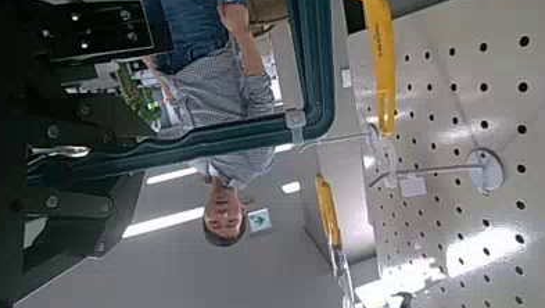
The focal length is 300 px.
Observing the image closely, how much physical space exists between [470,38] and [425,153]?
4.79 inches

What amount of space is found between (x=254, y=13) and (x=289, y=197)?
2224mm

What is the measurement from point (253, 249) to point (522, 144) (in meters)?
3.20

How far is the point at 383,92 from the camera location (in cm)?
20.5

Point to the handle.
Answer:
(219, 135)

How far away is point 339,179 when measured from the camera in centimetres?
242.6

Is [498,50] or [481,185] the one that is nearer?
[498,50]

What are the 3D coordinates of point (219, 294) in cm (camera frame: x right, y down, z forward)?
(-51.5, 138.4, 293.4)

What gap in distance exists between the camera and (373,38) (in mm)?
202

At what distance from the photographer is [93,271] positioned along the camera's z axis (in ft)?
10.39

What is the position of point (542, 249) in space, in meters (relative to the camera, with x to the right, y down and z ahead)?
(0.192, 0.068, 0.207)

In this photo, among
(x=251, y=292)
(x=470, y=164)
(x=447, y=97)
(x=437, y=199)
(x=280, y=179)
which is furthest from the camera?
(x=280, y=179)

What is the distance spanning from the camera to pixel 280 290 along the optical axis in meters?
2.91

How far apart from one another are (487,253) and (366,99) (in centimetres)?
21.9

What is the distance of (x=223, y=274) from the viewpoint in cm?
306.3

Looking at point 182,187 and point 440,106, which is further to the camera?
point 182,187

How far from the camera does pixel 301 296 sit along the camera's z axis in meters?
2.87

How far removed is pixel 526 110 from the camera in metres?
0.20

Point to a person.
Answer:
(219, 99)
